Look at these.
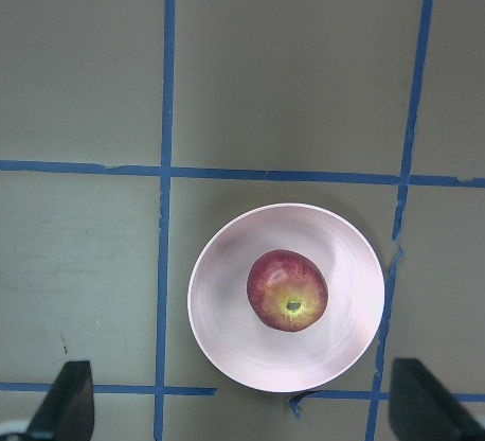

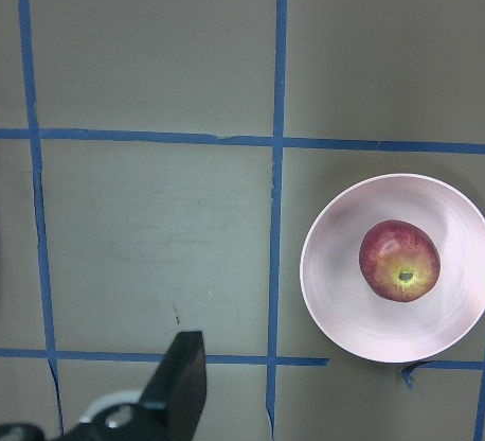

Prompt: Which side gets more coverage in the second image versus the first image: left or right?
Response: Left.

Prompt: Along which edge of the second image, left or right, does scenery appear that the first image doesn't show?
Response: Left.

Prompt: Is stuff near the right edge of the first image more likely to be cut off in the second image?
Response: Yes.

